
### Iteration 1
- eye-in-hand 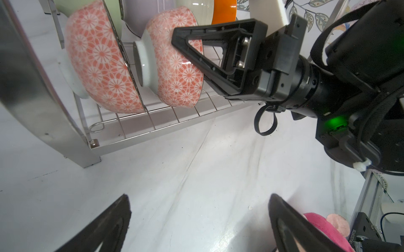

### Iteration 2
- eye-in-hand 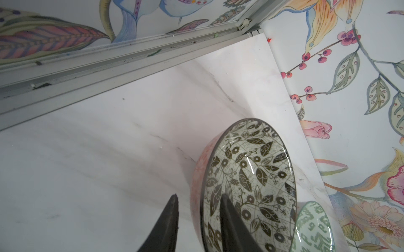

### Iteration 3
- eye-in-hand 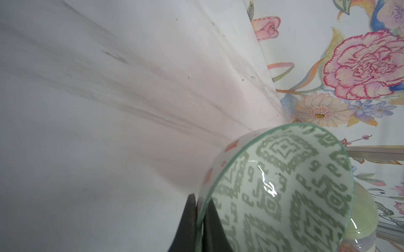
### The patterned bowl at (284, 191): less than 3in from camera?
no

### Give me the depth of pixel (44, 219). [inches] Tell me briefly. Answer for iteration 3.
Roughly 2.9in from the viewpoint.

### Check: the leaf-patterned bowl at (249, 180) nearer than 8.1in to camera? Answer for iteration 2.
yes

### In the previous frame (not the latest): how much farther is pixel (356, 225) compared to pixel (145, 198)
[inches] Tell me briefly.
Pixel (356, 225) is 10.4in farther back.

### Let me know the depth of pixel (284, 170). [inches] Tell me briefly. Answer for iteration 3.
Roughly 5.1in from the viewpoint.

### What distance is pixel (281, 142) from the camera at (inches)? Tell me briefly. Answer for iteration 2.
Around 5.6in.

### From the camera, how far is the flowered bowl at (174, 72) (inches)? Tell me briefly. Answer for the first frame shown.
I'd say 5.9in.

